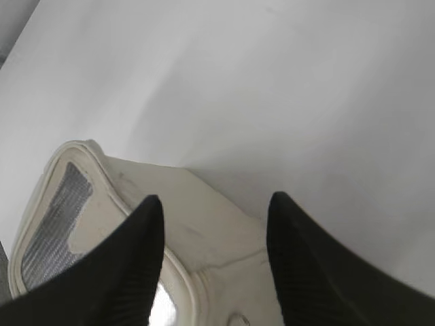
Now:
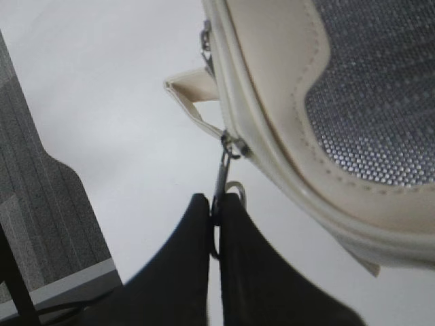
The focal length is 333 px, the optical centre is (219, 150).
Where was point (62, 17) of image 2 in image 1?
[18, 224]
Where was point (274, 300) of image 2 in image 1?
on the gripper
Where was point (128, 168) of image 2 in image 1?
out of view
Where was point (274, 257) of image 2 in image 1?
on the gripper
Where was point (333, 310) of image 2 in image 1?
on the gripper
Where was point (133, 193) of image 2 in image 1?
out of view
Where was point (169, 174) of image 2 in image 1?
out of view
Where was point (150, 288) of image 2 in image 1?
on the gripper
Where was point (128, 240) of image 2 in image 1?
out of view
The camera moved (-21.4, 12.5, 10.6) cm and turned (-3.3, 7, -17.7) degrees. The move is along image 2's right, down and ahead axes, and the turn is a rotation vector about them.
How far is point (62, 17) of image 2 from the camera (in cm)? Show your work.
In image 1: (18, 224)
Lens distortion: small
Without the rotation = (18, 224) rotated by (3.3, -7, 17.7) degrees = (-52, 134)
Parallax in y = 134 - 17 = 117 px
Pixels from centre = 134 - 150 = -16 px
Depth = (focal length * move down - pixels from centre * move ahead) / parallax = (333 * 12.5 - (-16) * 10.6) / 117 = (4162.5 - (-169.6)) / 117 = 4332.1 / 117 = 37.0 cm
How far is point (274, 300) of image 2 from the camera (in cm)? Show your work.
In image 1: it moves with the camera, so can't triangulate
Depth by eye: about 6.1 cm
